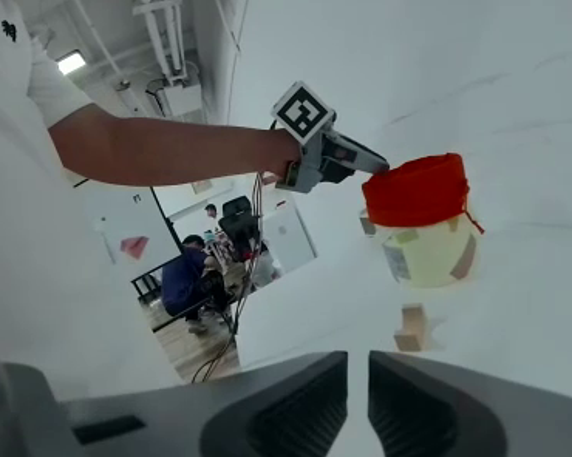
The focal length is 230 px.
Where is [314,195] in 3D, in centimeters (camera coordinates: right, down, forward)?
(16.1, -19.4, 135.8)

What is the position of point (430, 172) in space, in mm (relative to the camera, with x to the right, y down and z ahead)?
(193, -82, 275)

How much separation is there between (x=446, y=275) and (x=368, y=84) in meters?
0.60

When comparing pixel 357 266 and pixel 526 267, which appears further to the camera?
pixel 357 266

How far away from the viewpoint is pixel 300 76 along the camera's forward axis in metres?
0.95

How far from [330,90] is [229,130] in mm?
634

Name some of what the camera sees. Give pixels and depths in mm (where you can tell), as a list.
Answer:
- container (416,193): 288 mm
- tan block (410,328)

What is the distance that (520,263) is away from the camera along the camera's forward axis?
243 millimetres

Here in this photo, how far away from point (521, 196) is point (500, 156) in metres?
0.10

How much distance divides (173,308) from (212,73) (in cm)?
279.2

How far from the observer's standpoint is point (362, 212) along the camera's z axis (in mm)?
692

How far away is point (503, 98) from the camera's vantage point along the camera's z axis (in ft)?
0.93

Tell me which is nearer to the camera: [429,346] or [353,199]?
[429,346]

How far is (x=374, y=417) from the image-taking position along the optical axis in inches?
3.38

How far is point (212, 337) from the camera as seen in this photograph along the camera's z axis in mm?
2236

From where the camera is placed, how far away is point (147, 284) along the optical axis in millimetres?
4539

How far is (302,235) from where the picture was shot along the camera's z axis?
5.961 ft

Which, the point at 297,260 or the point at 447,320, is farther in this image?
the point at 297,260
